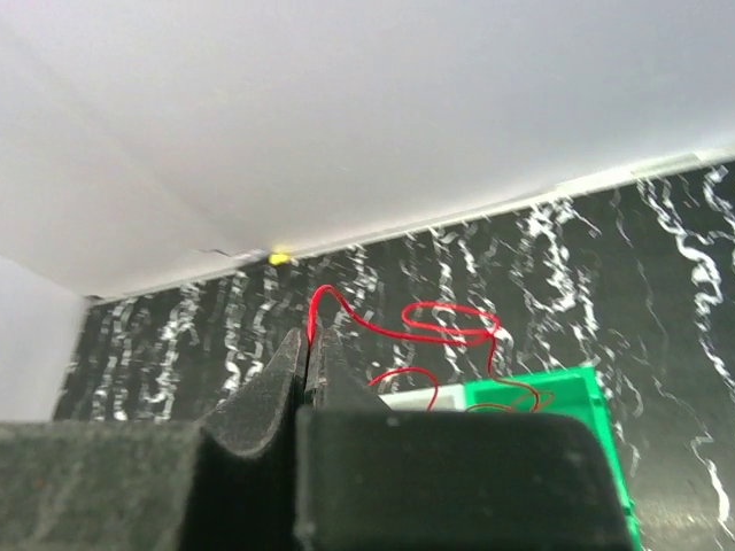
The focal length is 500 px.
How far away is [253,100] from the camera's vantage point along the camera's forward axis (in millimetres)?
575

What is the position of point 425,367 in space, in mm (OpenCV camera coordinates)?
(70, 113, 614)

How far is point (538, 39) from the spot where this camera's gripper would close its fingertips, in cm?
47.5

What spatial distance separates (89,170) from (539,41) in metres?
0.594

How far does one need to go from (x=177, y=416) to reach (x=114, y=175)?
366 millimetres

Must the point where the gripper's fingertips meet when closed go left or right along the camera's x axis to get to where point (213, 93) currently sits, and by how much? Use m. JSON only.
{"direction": "left", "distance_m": 0.163}

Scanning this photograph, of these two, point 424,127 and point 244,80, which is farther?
point 424,127

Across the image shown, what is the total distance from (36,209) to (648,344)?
2.822 ft

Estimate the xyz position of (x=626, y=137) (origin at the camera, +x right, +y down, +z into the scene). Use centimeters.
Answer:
(30.5, -16.3, 60.5)

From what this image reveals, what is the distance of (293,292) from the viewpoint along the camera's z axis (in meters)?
0.761

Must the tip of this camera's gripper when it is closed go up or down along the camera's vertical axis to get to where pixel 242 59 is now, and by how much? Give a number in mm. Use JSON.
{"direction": "up", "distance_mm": 253}

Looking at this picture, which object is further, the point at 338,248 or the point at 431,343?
the point at 338,248

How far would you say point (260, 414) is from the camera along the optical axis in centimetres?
8.0

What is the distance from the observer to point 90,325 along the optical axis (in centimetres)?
93.1

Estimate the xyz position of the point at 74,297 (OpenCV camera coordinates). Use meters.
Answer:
(-0.595, 0.045, 0.968)

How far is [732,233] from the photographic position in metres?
0.552

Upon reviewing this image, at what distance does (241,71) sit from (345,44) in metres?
0.120

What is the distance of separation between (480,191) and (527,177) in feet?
0.204

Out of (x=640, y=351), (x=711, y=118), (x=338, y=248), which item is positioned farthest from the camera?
(x=338, y=248)

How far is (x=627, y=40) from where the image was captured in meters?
0.505

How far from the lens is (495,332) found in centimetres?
60.0

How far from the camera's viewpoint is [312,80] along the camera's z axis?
55.2 centimetres

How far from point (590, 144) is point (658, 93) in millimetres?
85

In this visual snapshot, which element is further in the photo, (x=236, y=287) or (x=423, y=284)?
(x=236, y=287)

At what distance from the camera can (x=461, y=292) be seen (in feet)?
2.122

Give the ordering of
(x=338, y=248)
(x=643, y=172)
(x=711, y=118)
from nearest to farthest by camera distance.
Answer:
(x=711, y=118) → (x=643, y=172) → (x=338, y=248)

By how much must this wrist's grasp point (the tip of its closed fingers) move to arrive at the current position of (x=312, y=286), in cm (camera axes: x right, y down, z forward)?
(-6.7, -0.3, 60.3)
